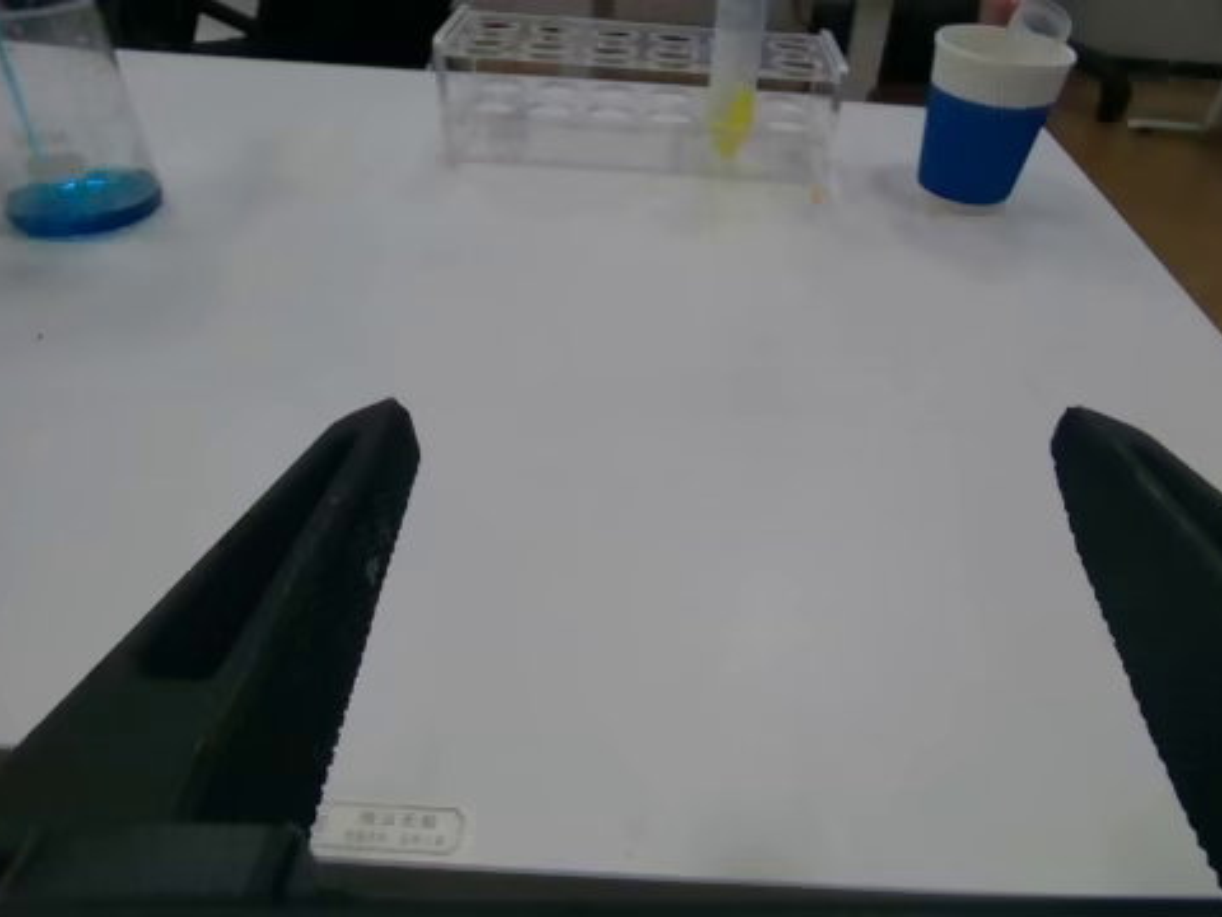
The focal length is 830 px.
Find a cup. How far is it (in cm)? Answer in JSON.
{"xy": [999, 77], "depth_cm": 45.6}
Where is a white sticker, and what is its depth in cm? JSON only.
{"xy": [360, 826], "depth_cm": 21.8}
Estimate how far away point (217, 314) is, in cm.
38.2
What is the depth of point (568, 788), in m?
0.23
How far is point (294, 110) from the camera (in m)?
0.56
